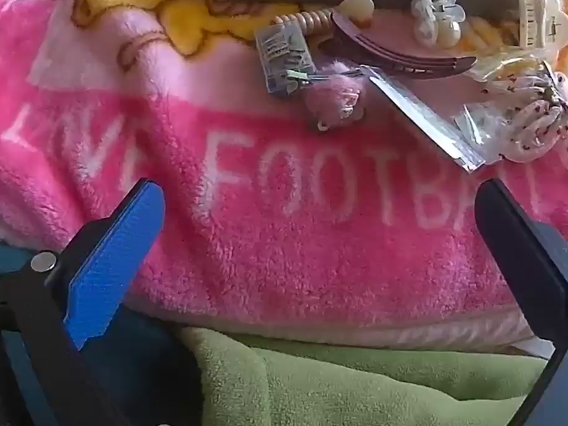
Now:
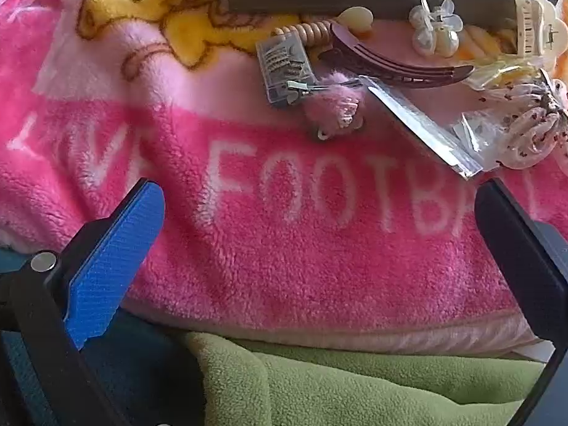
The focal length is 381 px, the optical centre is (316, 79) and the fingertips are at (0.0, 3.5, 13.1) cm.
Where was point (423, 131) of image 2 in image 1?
[425, 122]
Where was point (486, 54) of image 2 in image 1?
[488, 46]
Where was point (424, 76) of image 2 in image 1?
[426, 67]
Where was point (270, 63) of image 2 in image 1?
[269, 52]
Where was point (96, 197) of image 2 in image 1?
[91, 189]
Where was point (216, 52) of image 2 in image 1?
[214, 40]
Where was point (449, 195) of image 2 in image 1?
[450, 188]
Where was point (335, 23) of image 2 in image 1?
[336, 12]
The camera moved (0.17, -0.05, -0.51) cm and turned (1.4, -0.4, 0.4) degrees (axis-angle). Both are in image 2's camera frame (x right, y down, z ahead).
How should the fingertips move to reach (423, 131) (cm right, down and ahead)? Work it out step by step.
Match in image 1: (425, 122)
Lens distortion: small
Corrected for the turn = (425, 122) rotated by (-1.4, 0.4, -0.4) degrees = (429, 131)
Shift in x = 429 - 423 = 6 px, too small to triangulate
Estimated depth ≈ 20.8 cm
Right of the camera ≈ 6.1 cm
Down from the camera ≈ 2.9 cm
Offset = (right, down, depth) - fingertips = (6.1, 2.9, 20.8) - (0.0, 3.5, 13.1) = (6.1, -0.6, 7.7) cm
If I closed now, would that point be between the fingertips? no
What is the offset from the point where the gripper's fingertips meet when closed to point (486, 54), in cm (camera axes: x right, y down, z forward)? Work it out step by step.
Match in image 1: (488, 46)
Lens distortion: too large to triangulate
Estimated depth ≈ 30.0 cm
Right of the camera ≈ 14.4 cm
Down from the camera ≈ -2.1 cm
Offset = (right, down, depth) - fingertips = (14.4, -2.1, 30.0) - (0.0, 3.5, 13.1) = (14.4, -5.6, 16.9) cm
If I closed now, would that point be between the fingertips? no
